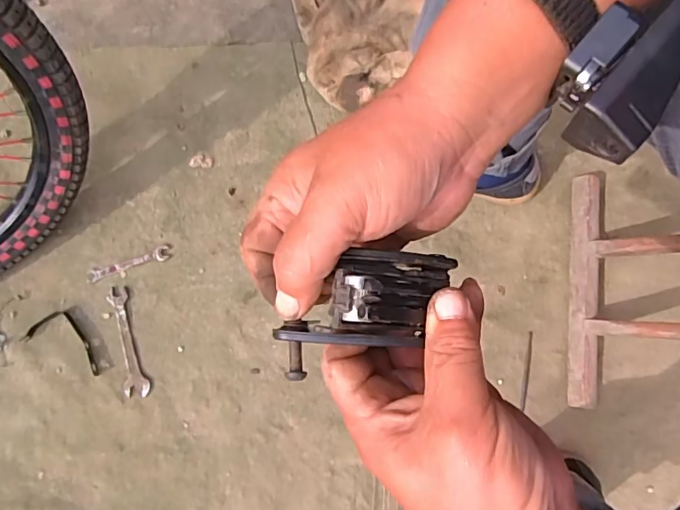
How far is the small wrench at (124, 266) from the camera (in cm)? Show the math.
Edge pixels: (88, 279), (171, 251)
Actual size across the line of sight ≈ 12.4 cm
Size in the image = sqrt((171 - 88)^2 + (279 - 251)^2) = 88 px
Focal length ≈ 490 px
Distance = focal length * actual size / size in the image = 490 * 12.4 / 88 = 69.0 cm
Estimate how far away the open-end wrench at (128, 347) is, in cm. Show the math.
Edge pixels: (120, 287), (141, 397)
Actual size across the line of sight ≈ 15.4 cm
Size in the image = sqrt((141 - 120)^2 + (397 - 287)^2) = 112 px
Distance = focal length * actual size / size in the image = 490 * 15.4 / 112 = 67.4 cm
